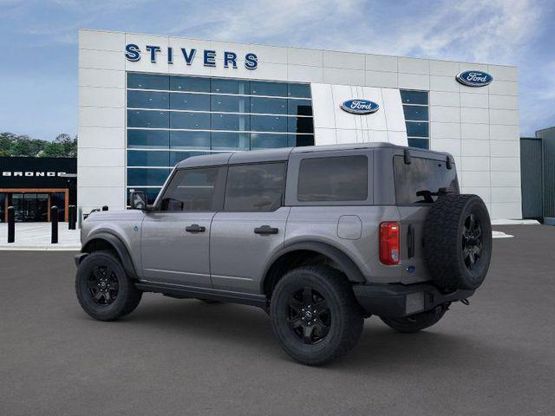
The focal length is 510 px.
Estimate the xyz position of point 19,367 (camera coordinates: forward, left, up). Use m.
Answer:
(4.46, 2.25, -1.39)

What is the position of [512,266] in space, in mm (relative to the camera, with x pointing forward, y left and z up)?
(11680, -5375, -1336)

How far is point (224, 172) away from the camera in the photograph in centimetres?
552

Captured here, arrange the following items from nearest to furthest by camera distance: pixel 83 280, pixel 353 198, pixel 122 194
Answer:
pixel 353 198 → pixel 83 280 → pixel 122 194

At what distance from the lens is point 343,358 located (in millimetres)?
4797

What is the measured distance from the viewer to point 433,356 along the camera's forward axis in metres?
4.86

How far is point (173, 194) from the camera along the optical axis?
5.86 m

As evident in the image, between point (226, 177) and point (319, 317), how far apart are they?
1.85m

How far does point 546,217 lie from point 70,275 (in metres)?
35.0

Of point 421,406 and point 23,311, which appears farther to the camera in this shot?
point 23,311

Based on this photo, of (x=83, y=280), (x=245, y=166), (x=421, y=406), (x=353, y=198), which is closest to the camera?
(x=421, y=406)

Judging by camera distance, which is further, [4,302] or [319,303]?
[4,302]

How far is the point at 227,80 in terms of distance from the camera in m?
30.7

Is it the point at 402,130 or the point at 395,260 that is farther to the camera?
the point at 402,130

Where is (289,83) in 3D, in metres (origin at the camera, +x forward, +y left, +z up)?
(31.75, -0.73, 7.72)

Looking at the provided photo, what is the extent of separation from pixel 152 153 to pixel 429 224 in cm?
2641

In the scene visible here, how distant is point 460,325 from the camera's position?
6094 mm

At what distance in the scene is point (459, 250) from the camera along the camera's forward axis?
4.34 meters

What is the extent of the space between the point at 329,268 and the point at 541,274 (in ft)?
25.2

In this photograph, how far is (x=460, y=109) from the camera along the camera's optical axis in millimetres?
34562

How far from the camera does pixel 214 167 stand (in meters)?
5.60

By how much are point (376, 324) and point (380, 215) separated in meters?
2.37

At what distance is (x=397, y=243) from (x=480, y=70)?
34.9 metres
